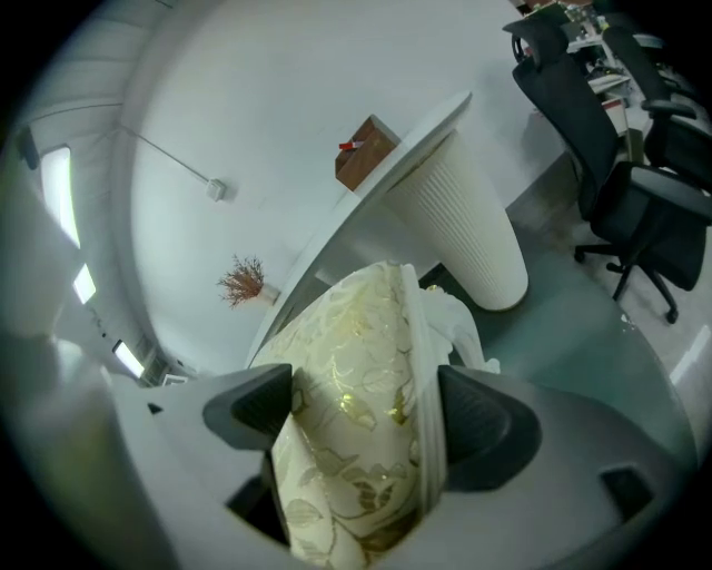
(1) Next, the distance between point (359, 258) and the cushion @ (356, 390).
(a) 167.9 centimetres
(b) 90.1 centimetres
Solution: (b) 90.1 centimetres
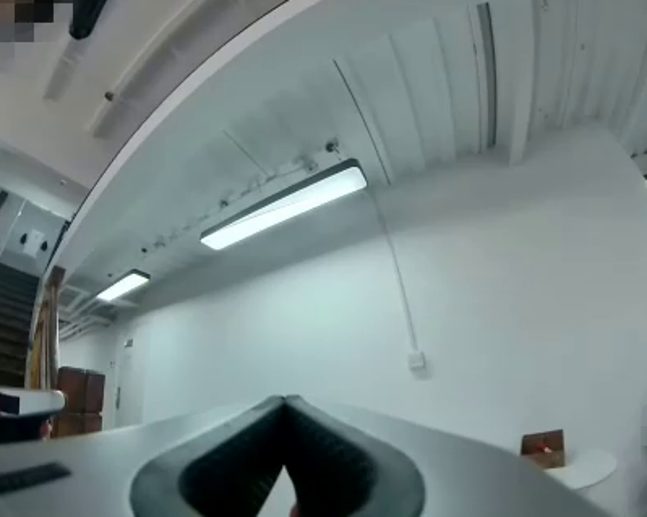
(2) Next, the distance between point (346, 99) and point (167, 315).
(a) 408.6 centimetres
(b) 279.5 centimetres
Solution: (b) 279.5 centimetres
